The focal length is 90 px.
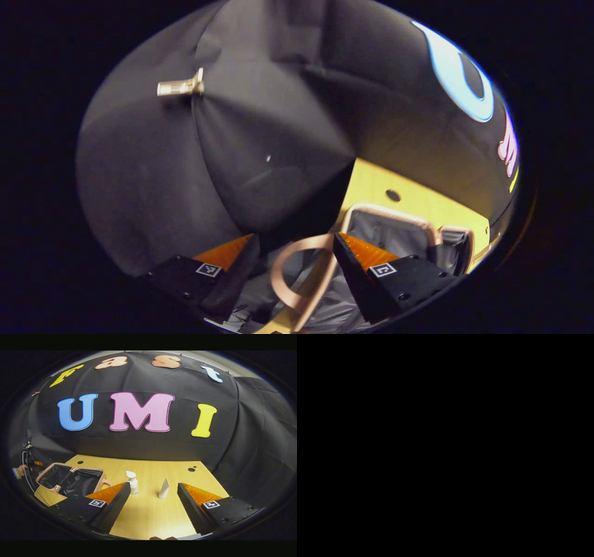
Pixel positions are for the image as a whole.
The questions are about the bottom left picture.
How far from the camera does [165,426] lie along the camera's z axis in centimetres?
56.5

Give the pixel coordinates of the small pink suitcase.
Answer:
[70, 479]

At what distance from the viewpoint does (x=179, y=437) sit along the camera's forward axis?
0.61 metres

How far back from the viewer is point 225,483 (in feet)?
2.03

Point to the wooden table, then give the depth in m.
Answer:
(153, 516), 0.270 m

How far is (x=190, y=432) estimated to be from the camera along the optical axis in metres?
0.59

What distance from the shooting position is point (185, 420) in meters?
0.54

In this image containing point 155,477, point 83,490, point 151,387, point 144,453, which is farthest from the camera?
point 144,453

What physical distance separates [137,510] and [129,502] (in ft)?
0.20

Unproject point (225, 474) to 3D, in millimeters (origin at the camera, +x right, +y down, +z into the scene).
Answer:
(792, 312, 651)

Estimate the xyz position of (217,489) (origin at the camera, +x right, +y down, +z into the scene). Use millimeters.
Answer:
(434, 307, 393)

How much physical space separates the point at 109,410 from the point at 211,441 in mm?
782

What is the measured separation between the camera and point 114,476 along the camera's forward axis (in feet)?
1.70

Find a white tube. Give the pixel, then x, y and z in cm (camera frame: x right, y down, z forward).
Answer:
[164,489], at (6.4, 20.0, 34.1)

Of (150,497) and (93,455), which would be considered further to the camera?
(93,455)

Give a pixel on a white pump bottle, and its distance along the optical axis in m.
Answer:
(132, 483), 0.325 m

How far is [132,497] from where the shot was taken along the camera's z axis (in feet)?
1.24

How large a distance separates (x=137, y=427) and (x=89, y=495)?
20.55 inches

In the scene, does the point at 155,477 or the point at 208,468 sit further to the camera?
the point at 208,468

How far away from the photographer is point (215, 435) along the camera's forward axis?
592mm

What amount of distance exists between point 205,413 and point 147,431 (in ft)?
1.40
